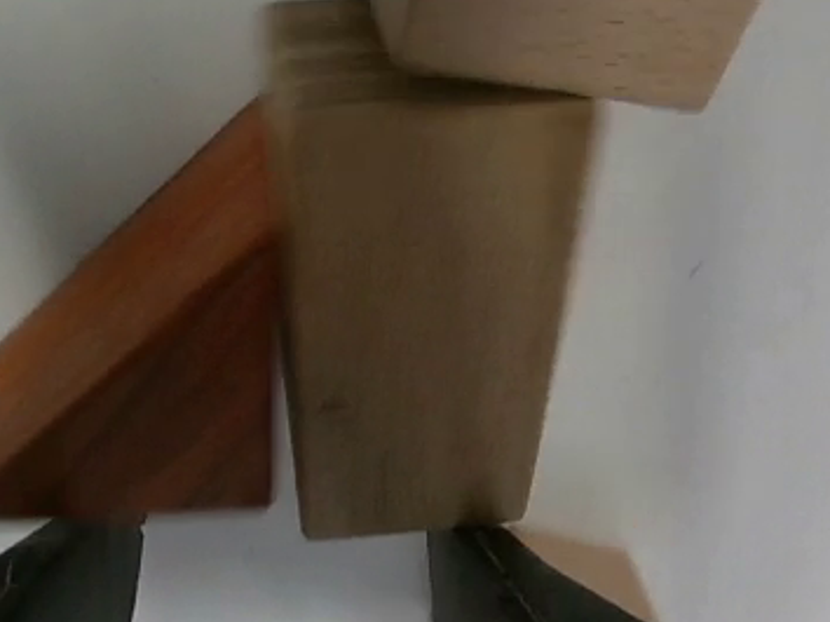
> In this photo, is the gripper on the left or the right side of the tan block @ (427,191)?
left
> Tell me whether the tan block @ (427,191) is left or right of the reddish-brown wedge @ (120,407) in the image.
right
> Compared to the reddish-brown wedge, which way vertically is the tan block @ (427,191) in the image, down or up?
up
